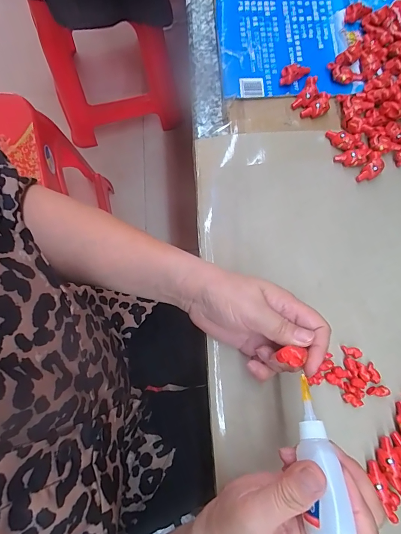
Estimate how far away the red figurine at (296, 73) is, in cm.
36.5
